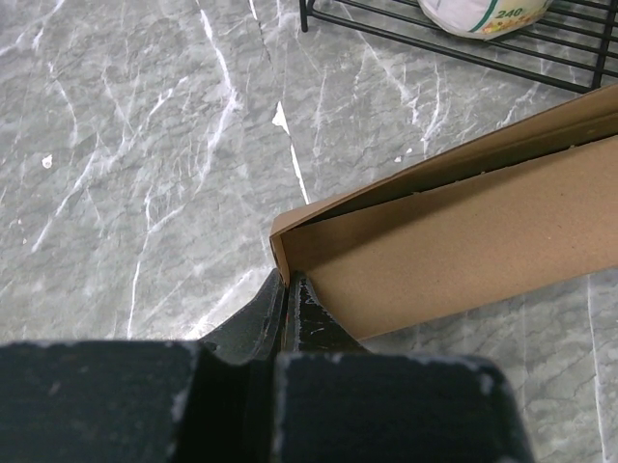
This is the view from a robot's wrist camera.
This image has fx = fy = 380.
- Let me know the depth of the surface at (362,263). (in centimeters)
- 16.7 centimetres.
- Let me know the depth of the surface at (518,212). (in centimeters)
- 16.2 centimetres.
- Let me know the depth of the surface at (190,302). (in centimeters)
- 24.4 centimetres.
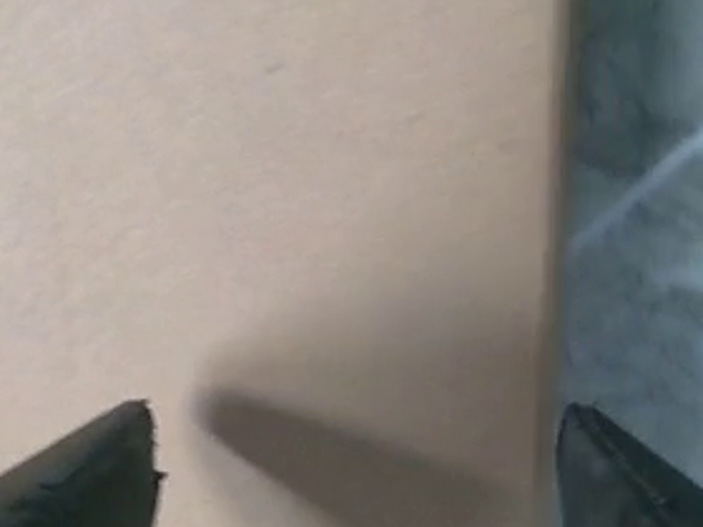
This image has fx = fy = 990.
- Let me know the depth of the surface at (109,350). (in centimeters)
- 15.9 centimetres.
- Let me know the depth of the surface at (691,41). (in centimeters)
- 16.9 centimetres.
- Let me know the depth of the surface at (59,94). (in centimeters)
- 14.6 centimetres.
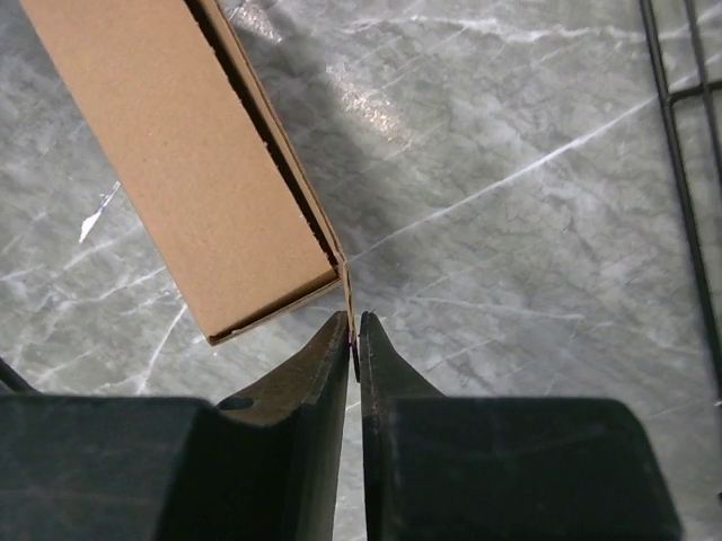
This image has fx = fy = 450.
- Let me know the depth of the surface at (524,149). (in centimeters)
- 23.1 centimetres.
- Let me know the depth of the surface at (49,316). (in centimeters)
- 28.5 centimetres.
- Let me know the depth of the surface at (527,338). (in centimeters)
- 24.1 centimetres.
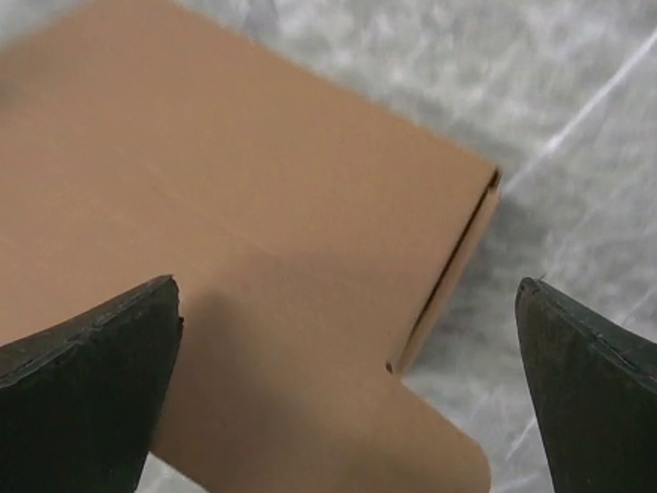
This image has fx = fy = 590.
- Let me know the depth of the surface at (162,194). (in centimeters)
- 18.0 centimetres.
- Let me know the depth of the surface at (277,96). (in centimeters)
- 21.0 centimetres.
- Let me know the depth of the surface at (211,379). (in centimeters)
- 15.1 centimetres.
